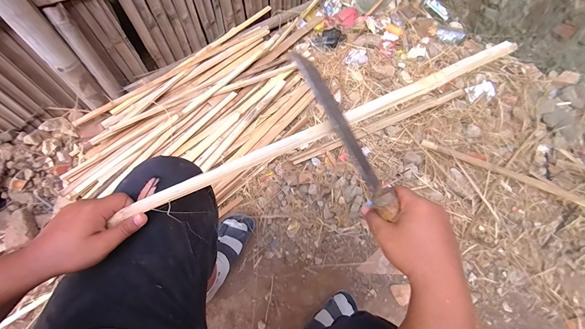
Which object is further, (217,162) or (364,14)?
(364,14)

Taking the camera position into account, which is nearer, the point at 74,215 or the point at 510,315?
the point at 74,215

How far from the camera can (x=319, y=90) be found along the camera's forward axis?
1.138 ft

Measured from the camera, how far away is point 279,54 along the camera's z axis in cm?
111.5

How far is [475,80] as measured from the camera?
109.7 centimetres

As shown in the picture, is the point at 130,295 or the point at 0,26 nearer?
the point at 130,295

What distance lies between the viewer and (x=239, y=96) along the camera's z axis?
100.5cm

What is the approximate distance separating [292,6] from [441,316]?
4.468ft

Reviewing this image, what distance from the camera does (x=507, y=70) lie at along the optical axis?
1.13m

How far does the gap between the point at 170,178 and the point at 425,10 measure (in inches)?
56.90

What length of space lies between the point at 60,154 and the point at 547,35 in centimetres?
190.6

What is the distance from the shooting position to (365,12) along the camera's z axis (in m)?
1.31

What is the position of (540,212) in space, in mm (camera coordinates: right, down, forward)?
(780, 152, 835)

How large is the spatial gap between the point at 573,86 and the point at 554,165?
1.299 ft

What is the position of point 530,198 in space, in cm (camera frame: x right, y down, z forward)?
(75.8, 10.7, 84.7)

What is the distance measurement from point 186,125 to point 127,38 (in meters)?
0.35

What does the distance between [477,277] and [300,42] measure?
3.584ft

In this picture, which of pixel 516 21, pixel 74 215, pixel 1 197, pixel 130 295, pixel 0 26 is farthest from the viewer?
pixel 516 21

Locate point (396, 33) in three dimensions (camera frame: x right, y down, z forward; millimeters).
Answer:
(482, -609, 1229)

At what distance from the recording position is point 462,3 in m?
1.24

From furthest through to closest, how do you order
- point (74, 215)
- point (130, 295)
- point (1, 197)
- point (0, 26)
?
point (1, 197) → point (0, 26) → point (130, 295) → point (74, 215)

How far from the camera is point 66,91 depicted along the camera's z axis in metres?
0.89

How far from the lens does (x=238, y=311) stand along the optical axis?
2.394ft
